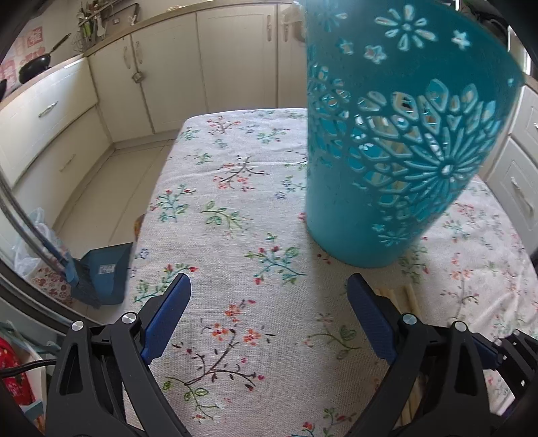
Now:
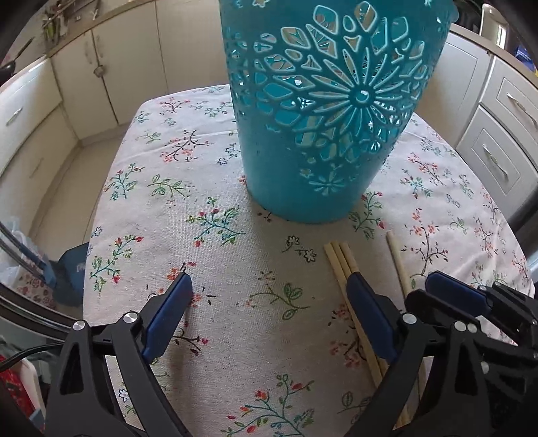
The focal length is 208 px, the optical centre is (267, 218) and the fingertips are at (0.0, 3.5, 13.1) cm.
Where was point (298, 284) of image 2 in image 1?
[352, 326]
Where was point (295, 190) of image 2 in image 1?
[362, 240]
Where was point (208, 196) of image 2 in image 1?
[268, 232]
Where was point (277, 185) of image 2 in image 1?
[346, 233]
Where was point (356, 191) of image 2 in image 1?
[413, 242]
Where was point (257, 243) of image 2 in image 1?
[317, 285]
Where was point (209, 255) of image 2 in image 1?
[270, 295]
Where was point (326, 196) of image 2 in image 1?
[388, 246]
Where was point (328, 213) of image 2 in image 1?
[384, 259]
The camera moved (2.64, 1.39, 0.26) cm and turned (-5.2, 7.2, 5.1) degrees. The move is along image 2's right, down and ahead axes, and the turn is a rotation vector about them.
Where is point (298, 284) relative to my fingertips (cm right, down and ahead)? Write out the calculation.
Same point in image 1: (352, 326)
Lens distortion: too large to triangulate
Depth ≈ 12.0 cm
Right of the camera ≈ 1.9 cm
Down from the camera ≈ 4.0 cm
Offset = (right, down, depth) − fingertips = (1.9, 4.0, 12.0) − (0.0, 3.5, 13.1) = (1.9, 0.5, -1.1) cm
If I closed now, would that point be between the fingertips? yes
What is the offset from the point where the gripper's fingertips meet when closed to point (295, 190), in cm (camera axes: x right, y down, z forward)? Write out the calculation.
Same point in image 1: (362, 240)
Lens distortion: too large to triangulate
Depth ≈ 11.8 cm
Right of the camera = (x − centre x) × depth / focal length = (295 − 267) × 11.8 / 208 = 1.6 cm
Down from the camera = (y − centre y) × depth / focal length = (190 − 218) × 11.8 / 208 = -1.6 cm
Offset = (right, down, depth) − fingertips = (1.6, -1.6, 11.8) − (0.0, 3.5, 13.1) = (1.6, -5.1, -1.3) cm
If I closed now, would that point be between the fingertips? no
